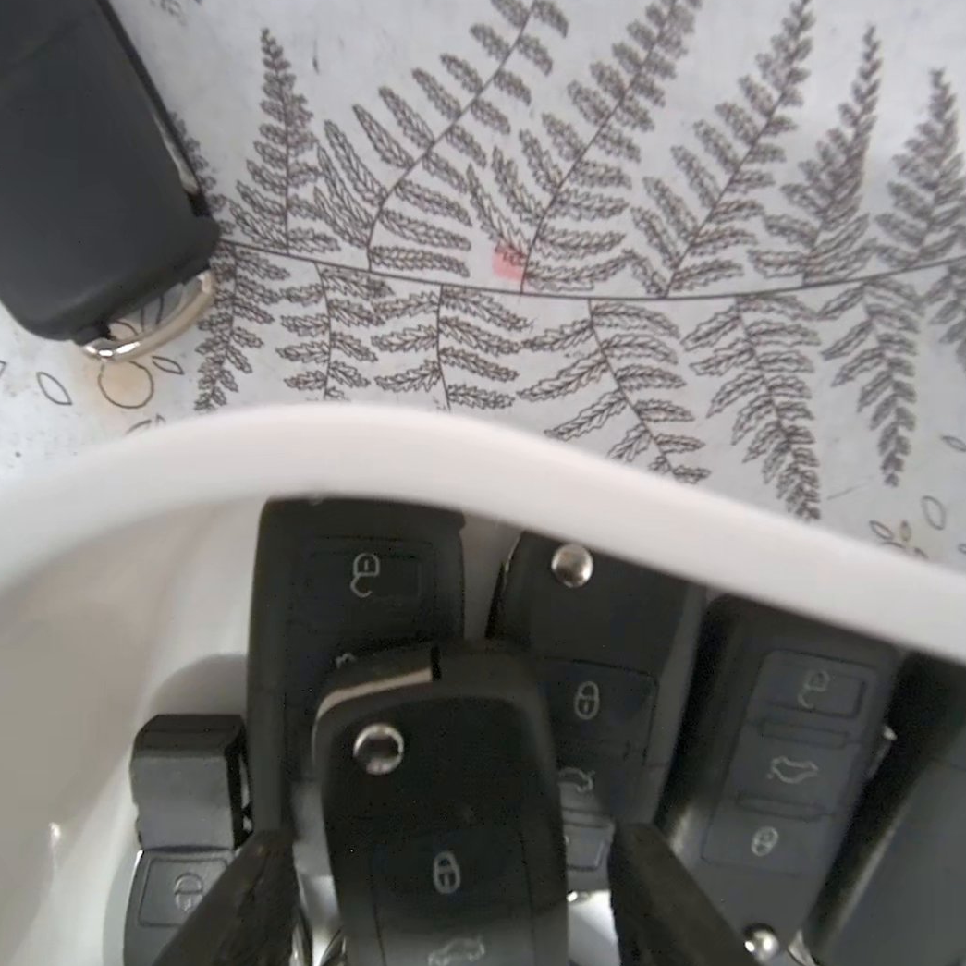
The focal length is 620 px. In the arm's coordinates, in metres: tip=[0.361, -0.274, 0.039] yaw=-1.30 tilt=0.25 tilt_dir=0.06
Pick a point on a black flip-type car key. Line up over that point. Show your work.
Black flip-type car key: pixel (435, 756)
Spot straight below the gripper: (443, 853)
Gap right in the image ≈ -0.002 m
Gap up in the image ≈ 0.019 m
Image right, in the arm's axes = (cos(yaw), sin(yaw)) = (cos(-1.30), sin(-1.30)) = (0.267, -0.964)
Image up, in the arm's axes = (-sin(yaw), cos(yaw)) = (0.964, 0.267)
Move = gap right * image right + gap up * image up = -0.002 * (0.267, -0.964) + 0.019 * (0.964, 0.267) = (0.018, 0.007) m
Goal = tip + move = (0.361, -0.274) + (0.018, 0.007) = (0.379, -0.267) m
Length of the move = sqrt(0.018^2 + 0.007^2) = 0.019 m
Lined up before the move (within 0.02 m)? 0.019 < 0.02, so yes
